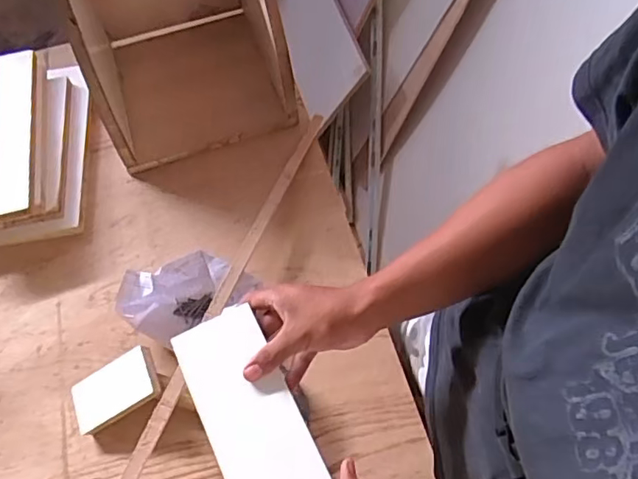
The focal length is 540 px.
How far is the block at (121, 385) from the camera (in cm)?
66.3
